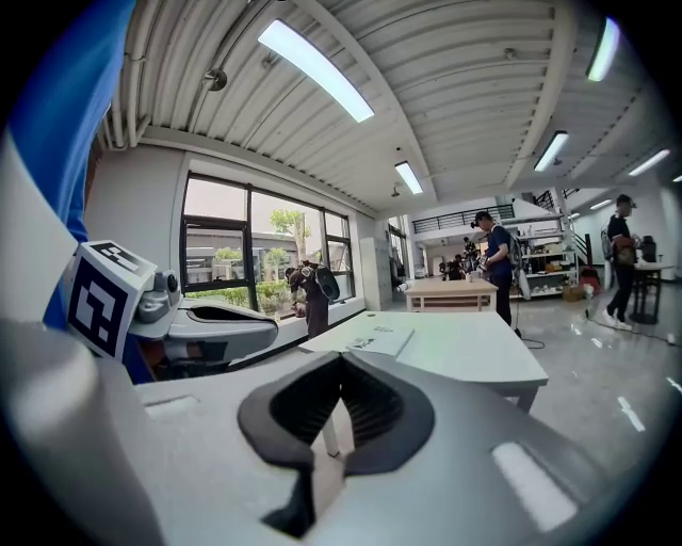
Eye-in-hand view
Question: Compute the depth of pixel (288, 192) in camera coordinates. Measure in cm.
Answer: 263.2 centimetres

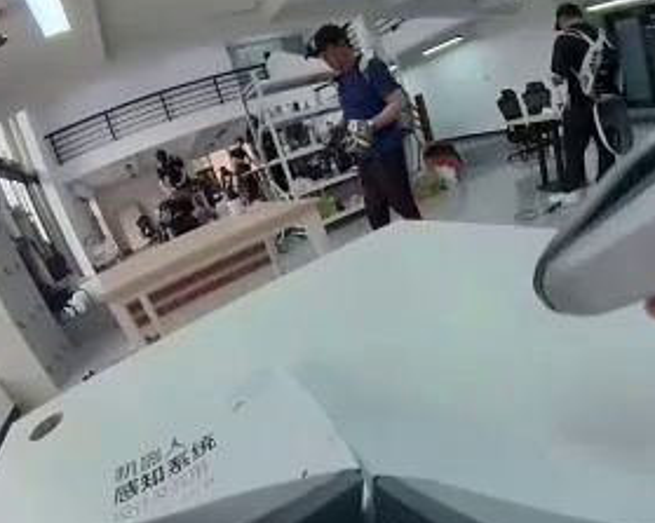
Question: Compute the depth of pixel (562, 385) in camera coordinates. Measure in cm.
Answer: 20.5 centimetres

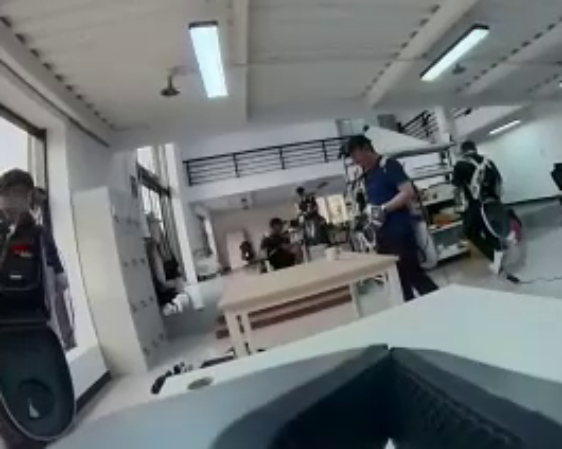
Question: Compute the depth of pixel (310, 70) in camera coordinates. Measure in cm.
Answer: 366.9 centimetres

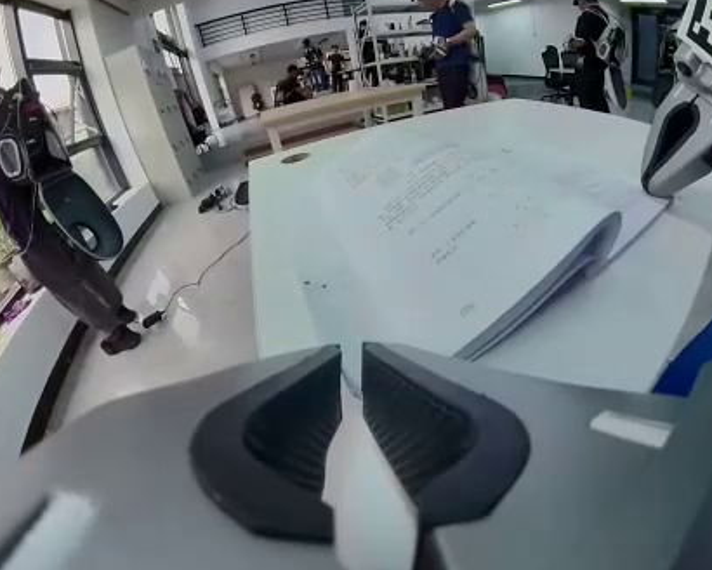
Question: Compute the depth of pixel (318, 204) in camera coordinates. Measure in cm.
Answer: 27.3 centimetres

